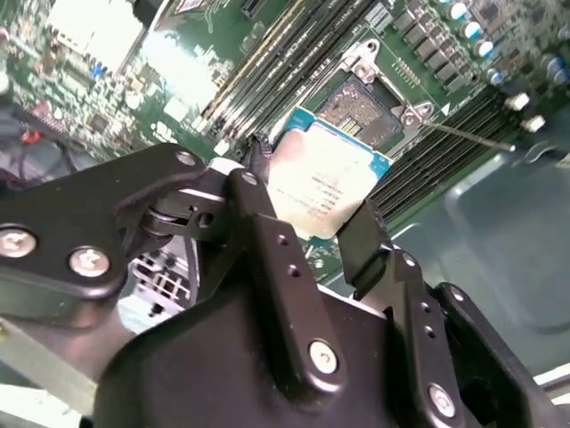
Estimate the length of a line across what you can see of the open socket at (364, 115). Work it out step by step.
Real size ≈ 5.8 cm
Endpoints: (331, 93), (400, 138)
Size in the image = √((400 - 331)² + (138 - 93)²) = 82 px
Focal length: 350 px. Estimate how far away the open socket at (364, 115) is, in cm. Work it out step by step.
Distance = focal length × real size / size in the image = 350 × 5.8 / 82 = 24.8 cm
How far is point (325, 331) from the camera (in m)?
0.069
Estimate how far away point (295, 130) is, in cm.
13.7
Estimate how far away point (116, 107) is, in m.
0.243
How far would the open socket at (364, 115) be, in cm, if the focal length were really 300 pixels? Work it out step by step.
Distance = focal length × real size / size in the image = 300 × 5.8 / 82 = 21.2 cm
